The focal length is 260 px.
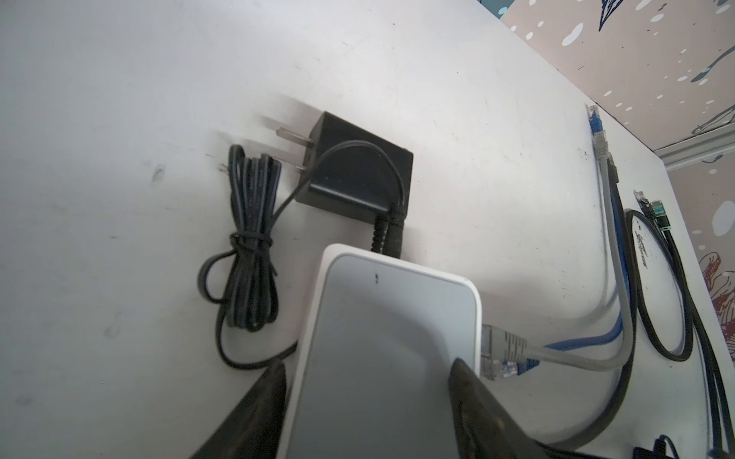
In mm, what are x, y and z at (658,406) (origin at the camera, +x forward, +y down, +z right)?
(259, 171, 294)

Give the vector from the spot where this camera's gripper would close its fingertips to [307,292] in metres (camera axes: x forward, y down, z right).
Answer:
(0.021, -0.022, -0.025)

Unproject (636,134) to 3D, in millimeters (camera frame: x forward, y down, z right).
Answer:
(544, -177, 573)

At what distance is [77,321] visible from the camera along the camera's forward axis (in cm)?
8.0

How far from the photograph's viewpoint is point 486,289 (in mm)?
175

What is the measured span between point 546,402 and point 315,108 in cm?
23.4

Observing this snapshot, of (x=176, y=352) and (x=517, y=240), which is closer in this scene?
(x=176, y=352)

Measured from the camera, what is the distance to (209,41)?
12.2cm

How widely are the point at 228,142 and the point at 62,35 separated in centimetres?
6.3

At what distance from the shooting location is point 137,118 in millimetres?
100

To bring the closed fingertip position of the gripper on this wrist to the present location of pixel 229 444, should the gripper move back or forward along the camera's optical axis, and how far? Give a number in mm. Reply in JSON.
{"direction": "back", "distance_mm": 33}

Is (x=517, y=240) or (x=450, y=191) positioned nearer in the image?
(x=450, y=191)

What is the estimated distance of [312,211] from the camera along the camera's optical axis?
0.127 m

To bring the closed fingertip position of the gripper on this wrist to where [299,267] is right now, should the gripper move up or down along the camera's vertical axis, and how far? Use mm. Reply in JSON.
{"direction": "up", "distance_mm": 32}

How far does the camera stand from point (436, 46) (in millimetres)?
220

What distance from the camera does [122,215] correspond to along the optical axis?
0.091 meters

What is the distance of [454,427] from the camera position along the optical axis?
0.294 ft

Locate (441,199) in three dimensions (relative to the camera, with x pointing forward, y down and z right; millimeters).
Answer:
(175, -15, 51)

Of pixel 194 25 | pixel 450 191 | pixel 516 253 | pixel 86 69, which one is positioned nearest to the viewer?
pixel 86 69

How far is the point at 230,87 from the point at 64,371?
113 mm

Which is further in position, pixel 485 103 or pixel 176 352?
pixel 485 103

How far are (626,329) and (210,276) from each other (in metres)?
0.351

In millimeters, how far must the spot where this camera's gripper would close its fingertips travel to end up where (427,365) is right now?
24

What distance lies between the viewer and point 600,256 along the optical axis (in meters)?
0.278

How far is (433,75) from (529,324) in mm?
193

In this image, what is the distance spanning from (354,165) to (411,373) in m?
0.081

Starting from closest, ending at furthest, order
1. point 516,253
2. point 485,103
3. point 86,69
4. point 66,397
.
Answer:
point 66,397 < point 86,69 < point 516,253 < point 485,103
